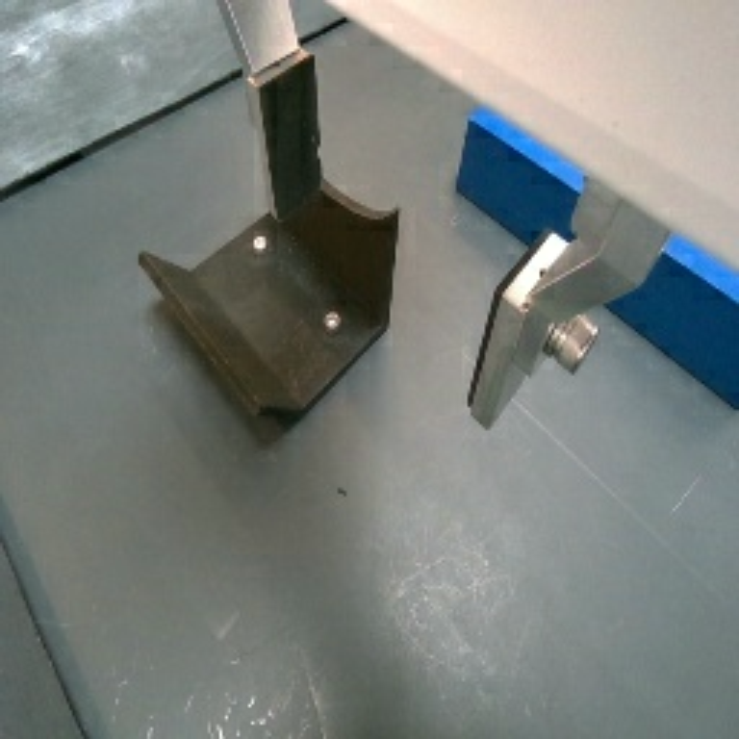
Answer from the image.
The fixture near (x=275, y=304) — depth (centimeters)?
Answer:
about 30 cm
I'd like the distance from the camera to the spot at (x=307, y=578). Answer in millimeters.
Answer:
about 228 mm
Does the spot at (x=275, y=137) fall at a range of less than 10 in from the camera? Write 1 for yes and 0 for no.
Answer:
1
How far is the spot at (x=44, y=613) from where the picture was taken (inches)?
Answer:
about 9 in
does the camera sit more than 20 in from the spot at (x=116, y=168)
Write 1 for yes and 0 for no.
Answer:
0
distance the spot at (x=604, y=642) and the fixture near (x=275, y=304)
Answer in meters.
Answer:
about 0.24 m
